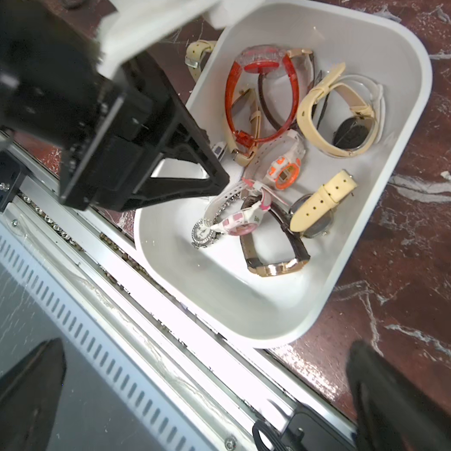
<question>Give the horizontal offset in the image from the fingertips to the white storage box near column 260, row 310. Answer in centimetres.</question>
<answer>Right: 5.3 cm</answer>
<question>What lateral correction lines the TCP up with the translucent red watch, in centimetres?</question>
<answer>Right: 4.7 cm</answer>
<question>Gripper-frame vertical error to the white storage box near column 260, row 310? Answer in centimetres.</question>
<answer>Down: 12.0 cm</answer>
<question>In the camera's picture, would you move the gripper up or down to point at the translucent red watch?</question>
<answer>Up</answer>
